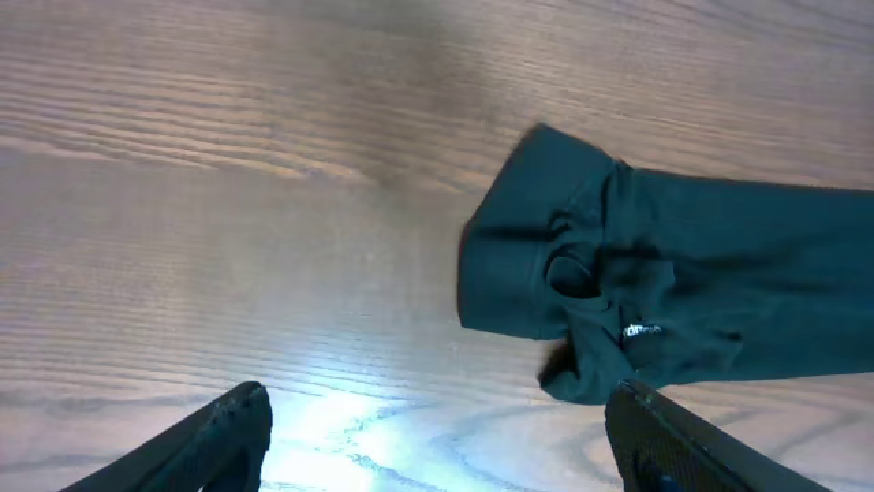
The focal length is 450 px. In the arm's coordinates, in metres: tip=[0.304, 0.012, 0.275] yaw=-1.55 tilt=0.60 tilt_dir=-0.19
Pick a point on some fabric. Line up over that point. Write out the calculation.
Fabric: at (697, 278)
Where the gripper would land: (389, 328)
Offset right in the picture ≈ 0.285 m
Offset up in the picture ≈ 0.047 m
Picture right, in the arm's axes = (cos(yaw), sin(yaw)) = (cos(-1.55), sin(-1.55)) = (0.021, -1.000)
Picture up, in the arm's axes = (-sin(yaw), cos(yaw)) = (1.000, 0.021)
Move = offset right · picture right + offset up · picture up = 0.285 · (0.021, -1.000) + 0.047 · (1.000, 0.021) = (0.053, -0.284) m
Goal = tip + move = (0.304, 0.012) + (0.053, -0.284) = (0.357, -0.272) m
Distance to move = √(0.053² + (-0.284)²) = 0.289 m
Already lined up (within 0.02 m)? 0.289 ≥ 0.02, so no
